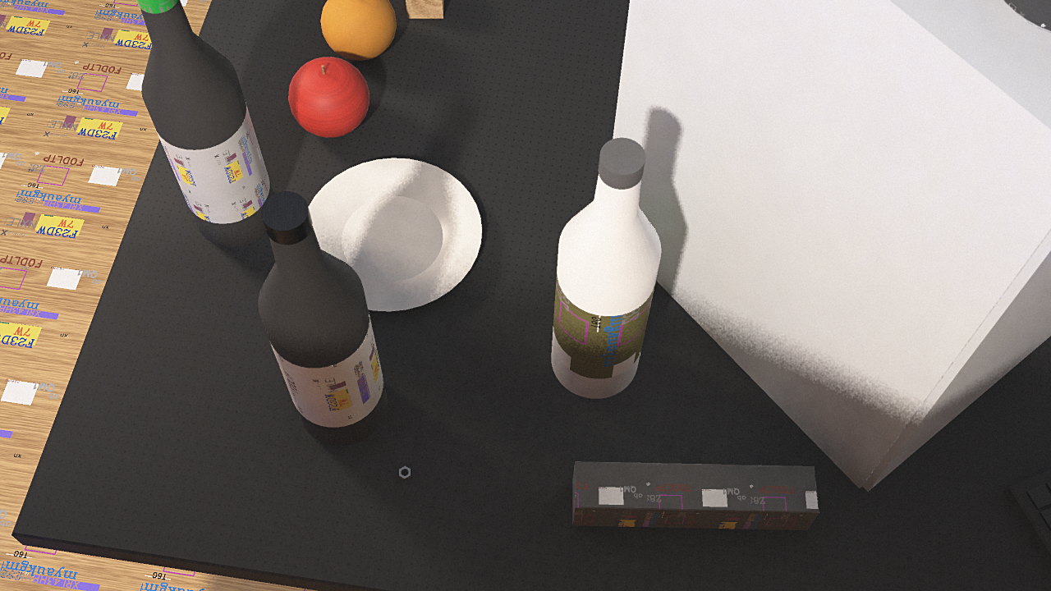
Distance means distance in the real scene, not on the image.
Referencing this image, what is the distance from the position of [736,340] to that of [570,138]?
0.275 metres

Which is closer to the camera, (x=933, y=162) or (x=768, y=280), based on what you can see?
(x=933, y=162)

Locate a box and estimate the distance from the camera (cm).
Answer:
(694, 496), 93.6 cm

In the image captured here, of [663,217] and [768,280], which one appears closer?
[768,280]

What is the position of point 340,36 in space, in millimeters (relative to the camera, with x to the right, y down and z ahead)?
(-180, -252, 1156)

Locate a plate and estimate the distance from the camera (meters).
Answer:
(399,230), 1.101 meters

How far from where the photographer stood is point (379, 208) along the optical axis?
111.3 cm

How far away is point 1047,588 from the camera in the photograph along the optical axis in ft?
3.110

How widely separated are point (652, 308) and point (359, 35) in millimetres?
390

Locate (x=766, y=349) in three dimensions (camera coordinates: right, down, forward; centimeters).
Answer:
(19.9, 4.4, 98.2)

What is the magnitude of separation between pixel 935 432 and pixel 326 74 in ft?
2.058

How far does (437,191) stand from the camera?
111.5 cm

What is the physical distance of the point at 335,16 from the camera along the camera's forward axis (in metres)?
1.153

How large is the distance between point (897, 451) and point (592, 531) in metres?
0.247

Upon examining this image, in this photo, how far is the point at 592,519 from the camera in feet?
3.133

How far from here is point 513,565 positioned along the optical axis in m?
0.953

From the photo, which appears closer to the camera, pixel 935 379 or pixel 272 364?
pixel 935 379

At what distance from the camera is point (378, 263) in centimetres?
108.3

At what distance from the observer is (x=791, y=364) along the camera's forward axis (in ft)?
3.158
